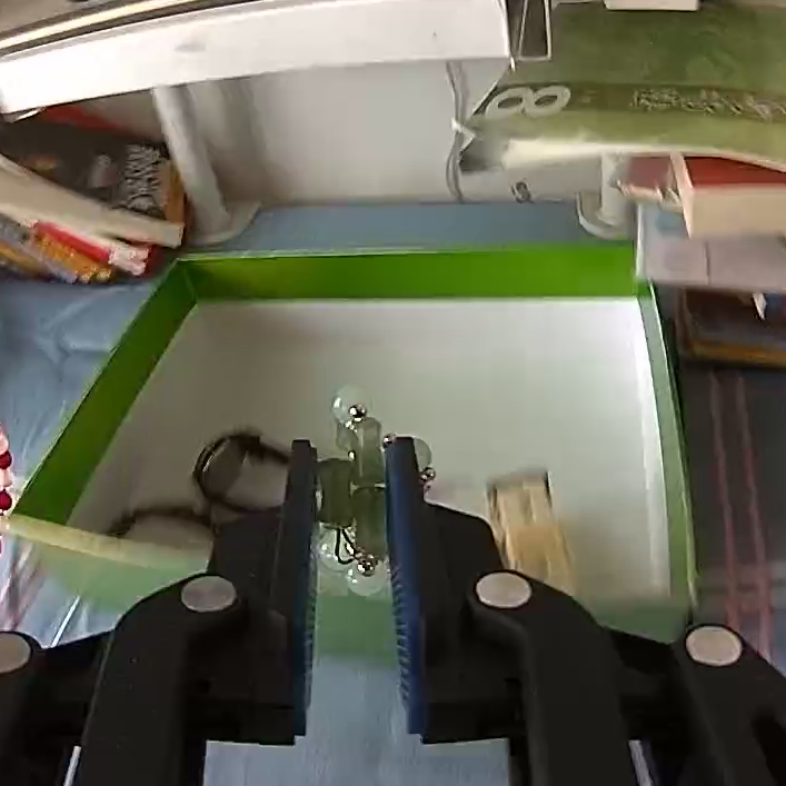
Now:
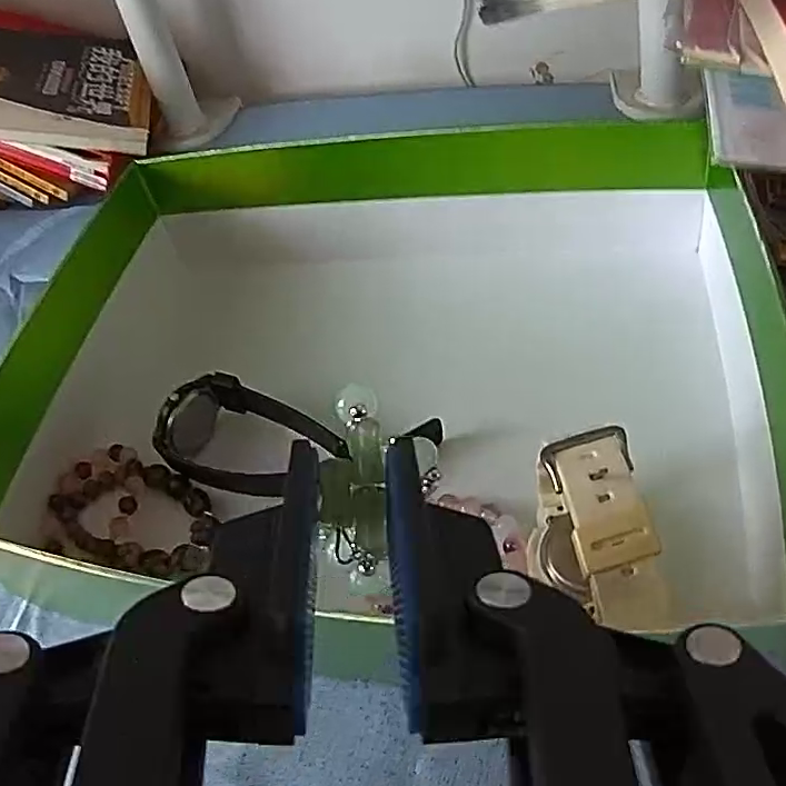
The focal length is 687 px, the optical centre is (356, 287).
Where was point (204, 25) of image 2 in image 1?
[232, 139]
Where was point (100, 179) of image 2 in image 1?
[137, 265]
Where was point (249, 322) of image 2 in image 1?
[268, 393]
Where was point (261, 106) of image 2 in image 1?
[276, 208]
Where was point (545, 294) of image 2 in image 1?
[505, 379]
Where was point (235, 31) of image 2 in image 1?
[257, 141]
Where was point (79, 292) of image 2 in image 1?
[134, 359]
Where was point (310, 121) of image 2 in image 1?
[320, 225]
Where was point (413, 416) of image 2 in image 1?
hidden
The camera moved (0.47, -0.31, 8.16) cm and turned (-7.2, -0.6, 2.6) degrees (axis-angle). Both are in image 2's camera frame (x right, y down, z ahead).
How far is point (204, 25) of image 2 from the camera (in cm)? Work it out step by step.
Match in image 1: (232, 139)
Lens distortion: too large to triangulate
Estimated depth ≈ 51.1 cm
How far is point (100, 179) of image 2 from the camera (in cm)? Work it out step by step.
Match in image 1: (137, 265)
Lens distortion: too large to triangulate
Estimated depth ≈ 44.9 cm
